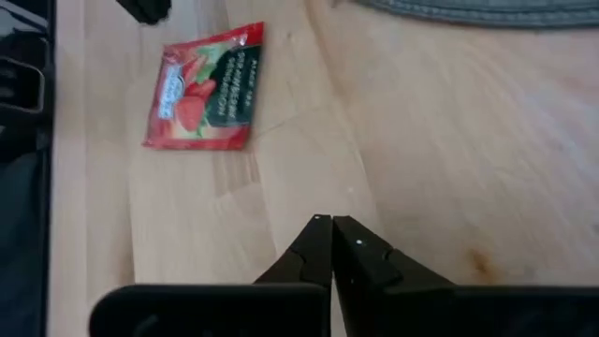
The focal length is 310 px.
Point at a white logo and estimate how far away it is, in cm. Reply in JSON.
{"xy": [171, 95], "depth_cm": 17.9}
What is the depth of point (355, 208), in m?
0.12
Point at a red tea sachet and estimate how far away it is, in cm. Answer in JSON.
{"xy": [204, 95], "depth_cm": 16.5}
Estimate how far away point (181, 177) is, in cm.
16.5
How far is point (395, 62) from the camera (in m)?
0.12
